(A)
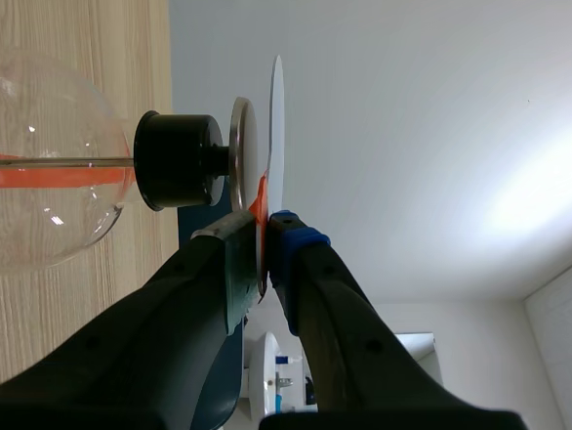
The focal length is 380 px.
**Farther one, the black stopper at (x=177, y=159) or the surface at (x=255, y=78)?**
surface at (x=255, y=78)

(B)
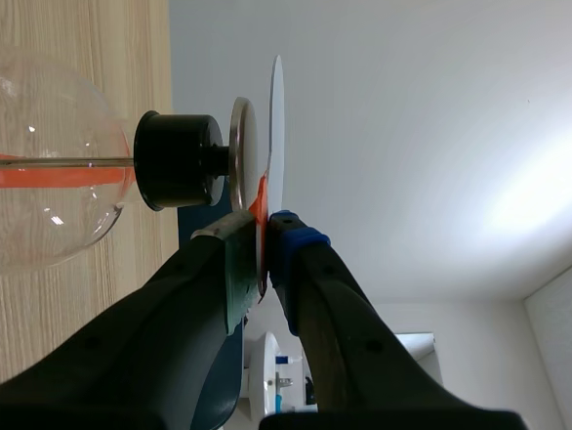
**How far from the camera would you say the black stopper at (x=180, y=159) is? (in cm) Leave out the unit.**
14.2

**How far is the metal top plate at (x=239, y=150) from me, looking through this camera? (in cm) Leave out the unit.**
13.8

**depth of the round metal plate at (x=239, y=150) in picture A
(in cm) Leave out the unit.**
14.3

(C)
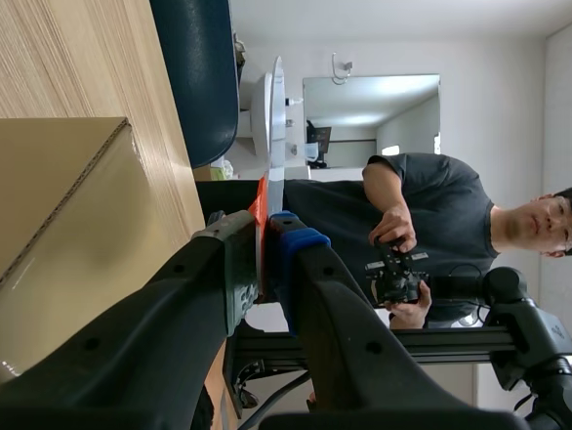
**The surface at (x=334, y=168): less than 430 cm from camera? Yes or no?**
Yes

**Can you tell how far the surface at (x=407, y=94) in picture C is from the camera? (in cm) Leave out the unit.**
258.2

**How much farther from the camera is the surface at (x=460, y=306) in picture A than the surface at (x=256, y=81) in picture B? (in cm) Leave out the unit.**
150.7

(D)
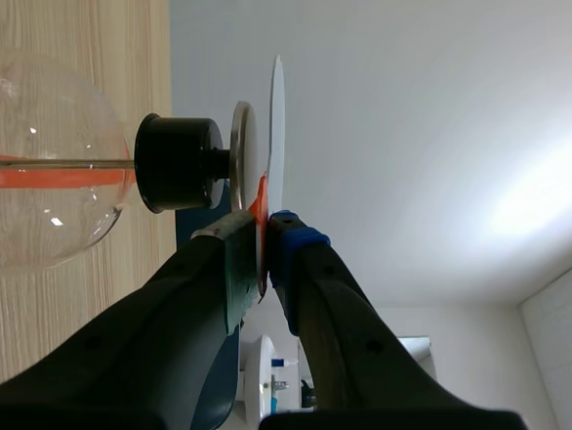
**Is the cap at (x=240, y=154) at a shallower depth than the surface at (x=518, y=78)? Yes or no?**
Yes

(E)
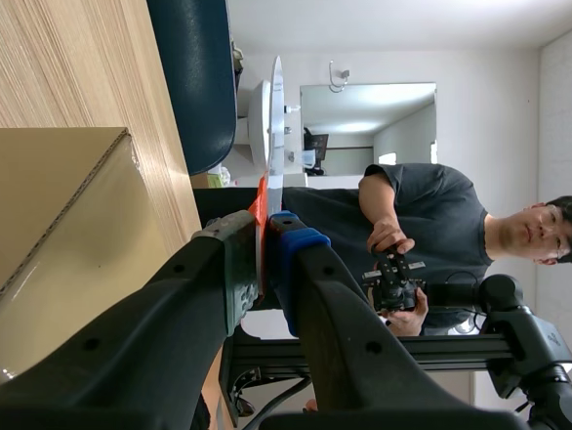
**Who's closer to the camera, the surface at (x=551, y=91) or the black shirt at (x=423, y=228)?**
black shirt at (x=423, y=228)

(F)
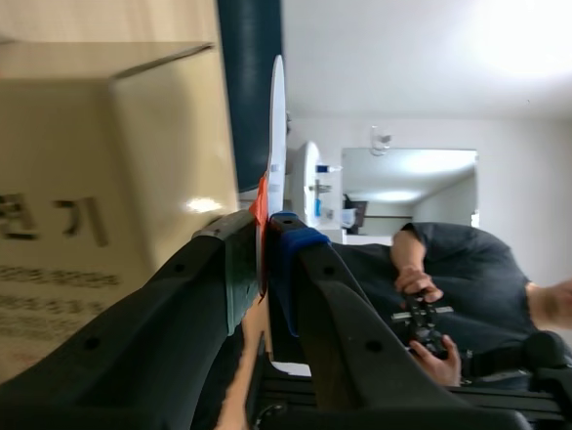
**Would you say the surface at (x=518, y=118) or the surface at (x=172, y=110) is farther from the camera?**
surface at (x=518, y=118)

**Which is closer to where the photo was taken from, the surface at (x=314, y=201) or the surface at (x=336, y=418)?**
surface at (x=336, y=418)

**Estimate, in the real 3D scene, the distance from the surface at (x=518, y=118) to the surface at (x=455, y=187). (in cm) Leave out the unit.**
60.0

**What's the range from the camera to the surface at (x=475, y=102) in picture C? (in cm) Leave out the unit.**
241.6

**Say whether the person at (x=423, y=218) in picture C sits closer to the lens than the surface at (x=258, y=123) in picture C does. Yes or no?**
Yes

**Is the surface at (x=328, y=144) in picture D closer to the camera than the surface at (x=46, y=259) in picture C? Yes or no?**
No

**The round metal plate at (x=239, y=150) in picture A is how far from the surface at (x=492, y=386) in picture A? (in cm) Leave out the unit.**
279.6

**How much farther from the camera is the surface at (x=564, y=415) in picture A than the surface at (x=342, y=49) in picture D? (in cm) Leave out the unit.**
119.3

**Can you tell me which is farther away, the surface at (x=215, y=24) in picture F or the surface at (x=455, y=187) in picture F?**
surface at (x=455, y=187) in picture F

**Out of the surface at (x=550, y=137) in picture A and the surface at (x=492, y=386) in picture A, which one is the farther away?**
surface at (x=492, y=386) in picture A

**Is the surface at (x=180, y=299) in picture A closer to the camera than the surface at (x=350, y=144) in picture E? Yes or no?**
Yes

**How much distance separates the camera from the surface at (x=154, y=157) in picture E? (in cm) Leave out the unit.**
45.2

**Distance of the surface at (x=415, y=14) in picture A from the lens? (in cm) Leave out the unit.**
91.5

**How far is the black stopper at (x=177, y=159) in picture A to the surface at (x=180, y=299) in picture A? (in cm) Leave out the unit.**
7.5

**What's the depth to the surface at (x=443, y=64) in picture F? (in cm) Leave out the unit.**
186.1

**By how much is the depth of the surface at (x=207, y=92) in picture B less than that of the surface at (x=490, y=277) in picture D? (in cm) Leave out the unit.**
108.9

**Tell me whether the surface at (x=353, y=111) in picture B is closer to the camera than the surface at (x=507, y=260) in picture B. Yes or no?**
Yes

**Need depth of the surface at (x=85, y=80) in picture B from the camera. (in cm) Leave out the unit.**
31.6

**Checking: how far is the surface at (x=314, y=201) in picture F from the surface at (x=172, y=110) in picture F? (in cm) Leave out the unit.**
238.2

